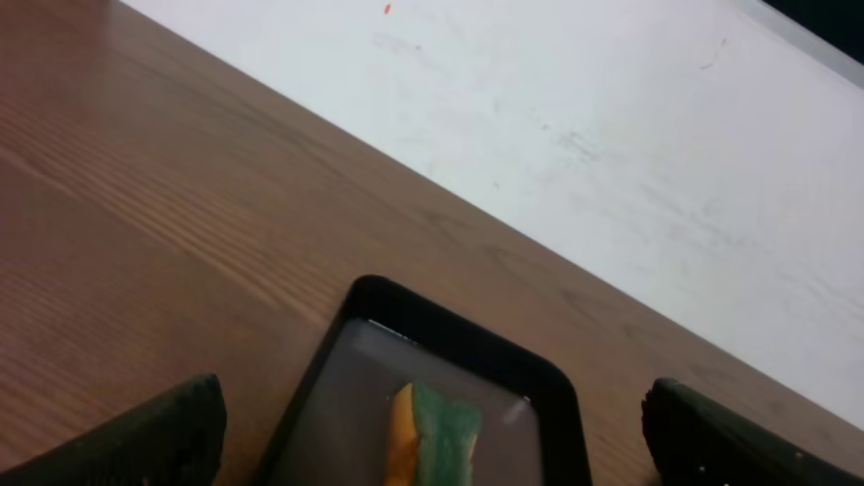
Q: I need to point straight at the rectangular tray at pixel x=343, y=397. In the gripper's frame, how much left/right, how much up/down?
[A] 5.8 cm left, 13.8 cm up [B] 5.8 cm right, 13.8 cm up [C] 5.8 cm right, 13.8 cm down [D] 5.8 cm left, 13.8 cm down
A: [D] 5.8 cm left, 13.8 cm down
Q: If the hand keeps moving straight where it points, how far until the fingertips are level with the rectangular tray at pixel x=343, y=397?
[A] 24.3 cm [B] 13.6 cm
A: [B] 13.6 cm
